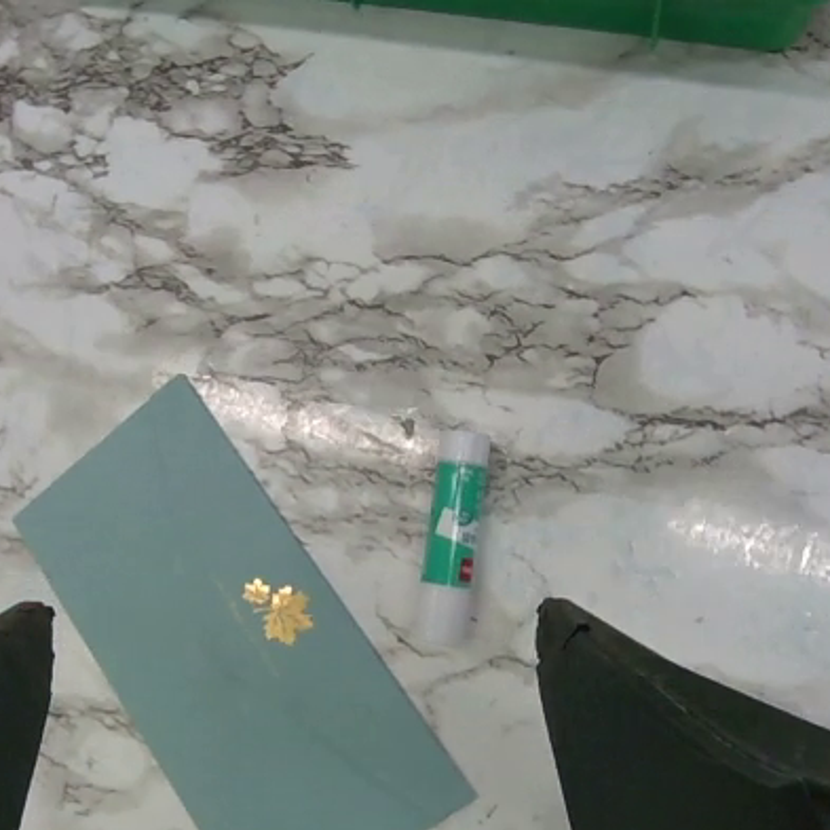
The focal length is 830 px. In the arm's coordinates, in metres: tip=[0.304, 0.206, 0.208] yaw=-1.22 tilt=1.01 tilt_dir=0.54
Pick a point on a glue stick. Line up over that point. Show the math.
Glue stick: at (463, 453)
Where the gripper would land: (448, 611)
Offset right in the image ≈ 0.007 m
Offset up in the image ≈ 0.061 m
Image right, in the arm's axes = (cos(yaw), sin(yaw)) = (cos(-1.22), sin(-1.22)) = (0.344, -0.939)
Image up, in the arm's axes = (-sin(yaw), cos(yaw)) = (0.939, 0.344)
Move = offset right * image right + offset up * image up = 0.007 * (0.344, -0.939) + 0.061 * (0.939, 0.344) = (0.060, 0.014) m
Target = tip + move = (0.304, 0.206) + (0.060, 0.014) = (0.364, 0.220) m
Distance to move = sqrt(0.060^2 + 0.014^2) = 0.062 m
Lined up before the move (within 0.02 m)? 0.062 >= 0.02, so no
